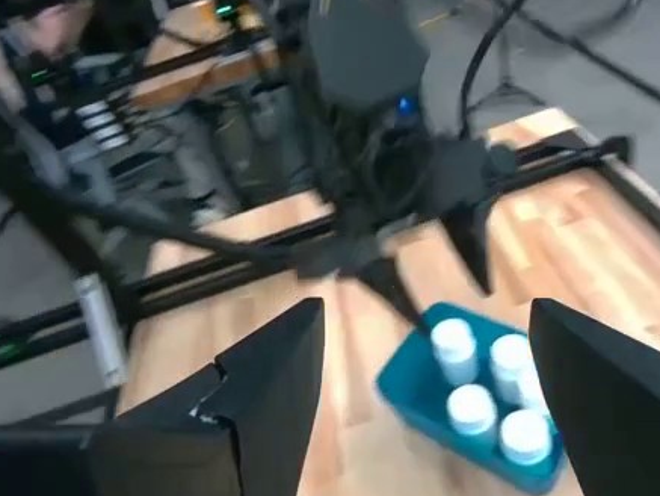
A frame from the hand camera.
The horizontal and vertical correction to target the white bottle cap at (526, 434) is 4.0 inches right and 9.4 inches down.
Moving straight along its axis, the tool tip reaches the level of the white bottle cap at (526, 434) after 9.0 inches.
